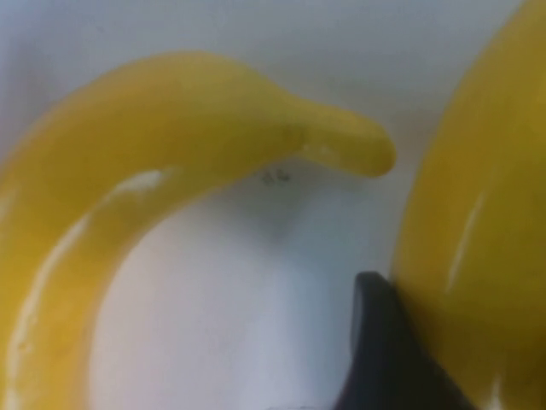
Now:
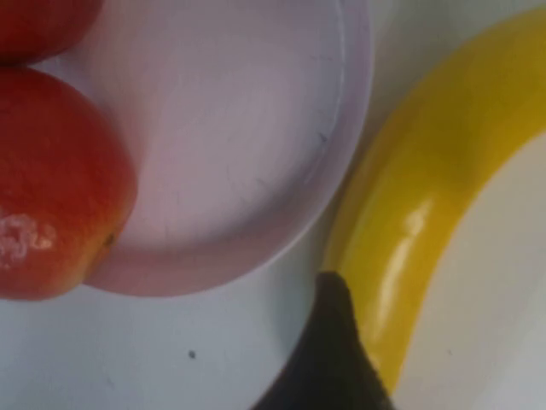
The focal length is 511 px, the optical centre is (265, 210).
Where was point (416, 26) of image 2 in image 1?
[23, 109]
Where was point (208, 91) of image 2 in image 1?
out of view
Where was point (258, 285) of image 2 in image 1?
out of view
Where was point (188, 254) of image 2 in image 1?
out of view
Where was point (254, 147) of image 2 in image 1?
out of view
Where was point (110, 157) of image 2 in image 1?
out of view
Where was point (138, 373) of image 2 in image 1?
out of view
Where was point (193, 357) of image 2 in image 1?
out of view
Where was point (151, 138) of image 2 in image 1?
out of view
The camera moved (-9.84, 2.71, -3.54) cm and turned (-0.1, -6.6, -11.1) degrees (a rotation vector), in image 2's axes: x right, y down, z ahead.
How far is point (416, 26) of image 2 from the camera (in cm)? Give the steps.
In image 1: (23, 109)
Lens distortion: small
Corrected for the turn = (23, 109) rotated by (0.1, 6.6, 11.1) degrees = (114, 75)
Parallax in x = 114 − 416 = -302 px
Pixels from centre = 114 − 265 = -151 px
Depth = (focal length × move right − pixels from centre × move ahead) / parallax = (511 × (-9.84) − (-151) × (-3.54)) / (-302) = (-5028.24 − 534.54) / (-302) = -5562.78 / (-302) = 18.4 cm
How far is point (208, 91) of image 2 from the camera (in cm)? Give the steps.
In image 1: out of view, so can't triangulate
Estimated depth ≈ 20.6 cm
